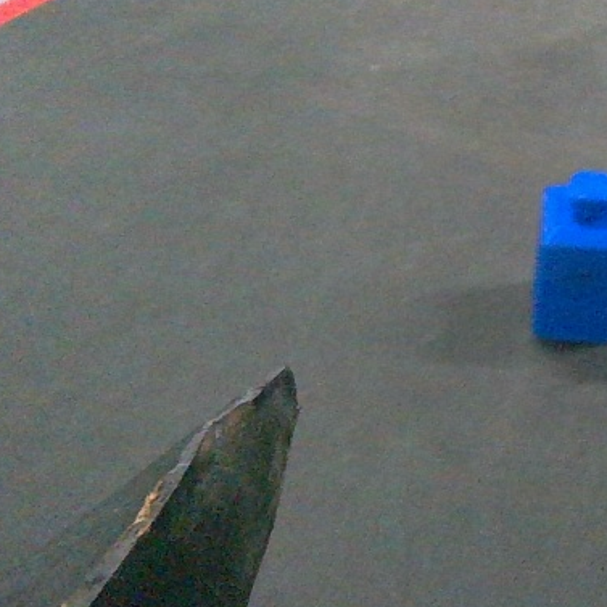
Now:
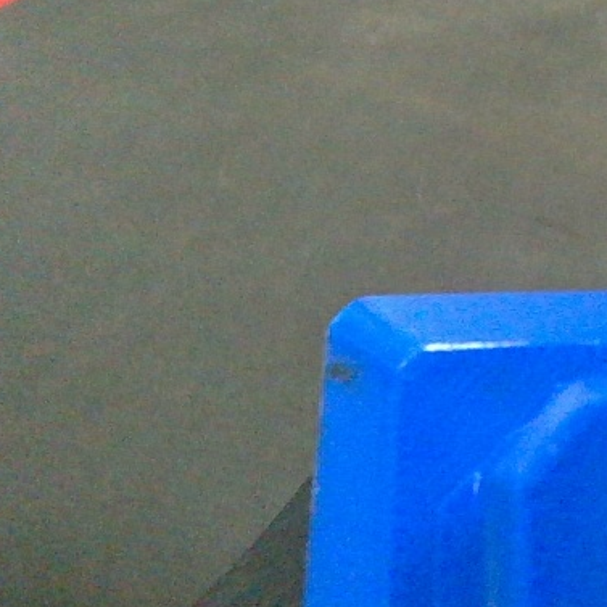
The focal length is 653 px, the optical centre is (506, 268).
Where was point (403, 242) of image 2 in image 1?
[424, 269]
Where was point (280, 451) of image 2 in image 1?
[319, 483]
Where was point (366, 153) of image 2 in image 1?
[379, 181]
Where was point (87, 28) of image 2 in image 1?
[83, 52]
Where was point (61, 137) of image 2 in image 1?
[65, 164]
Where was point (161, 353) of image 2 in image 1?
[188, 385]
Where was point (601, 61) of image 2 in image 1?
[602, 91]
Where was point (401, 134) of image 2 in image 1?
[413, 161]
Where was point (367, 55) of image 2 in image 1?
[371, 82]
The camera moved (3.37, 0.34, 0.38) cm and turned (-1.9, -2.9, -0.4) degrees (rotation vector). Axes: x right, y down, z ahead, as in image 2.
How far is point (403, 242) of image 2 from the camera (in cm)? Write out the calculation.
Match in image 1: (424, 269)
Lens distortion: small
With the camera's turn undone = (424, 269) rotated by (1.9, 2.9, 0.4) degrees = (457, 247)
Shift in x = 457 - 403 = 54 px
Pixels from centre = 457 - 506 = -49 px
Depth = (focal length · move right - pixels from centre · move ahead) / shift = (653 · 3.37 - (-49) · 0.38) / 54 = (2200.61 - (-18.62)) / 54 = 2219.23 / 54 = 41.1 cm
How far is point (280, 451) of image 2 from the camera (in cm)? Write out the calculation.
Match in image 1: (319, 483)
Lens distortion: small
With the camera's turn undone = (319, 483) rotated by (1.9, 2.9, 0.4) degrees = (355, 455)
Shift in x = 355 - 280 = 75 px
Pixels from centre = 355 - 506 = -151 px
Depth = (focal length · move right - pixels from centre · move ahead) / shift = (653 · 3.37 - (-151) · 0.38) / 75 = (2200.61 - (-57.38)) / 75 = 2257.99 / 75 = 30.1 cm
